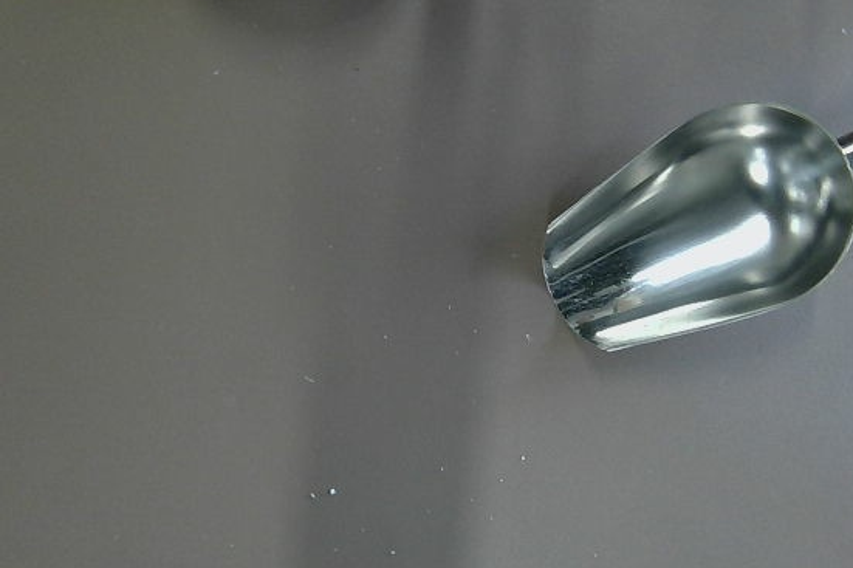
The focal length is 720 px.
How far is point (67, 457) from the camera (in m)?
0.389
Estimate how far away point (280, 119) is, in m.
0.387
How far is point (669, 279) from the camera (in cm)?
34.7
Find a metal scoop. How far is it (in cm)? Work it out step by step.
Position in the image: (705, 228)
Opposite edges: (748, 104), (801, 294)
Apparent span = sqrt((801 - 748)**2 + (294 - 104)**2) = 197 px
Real span ~ 9.1 cm
Depth = focal length * real span / apparent span = 720 * 9.1 / 197 = 33.3 cm
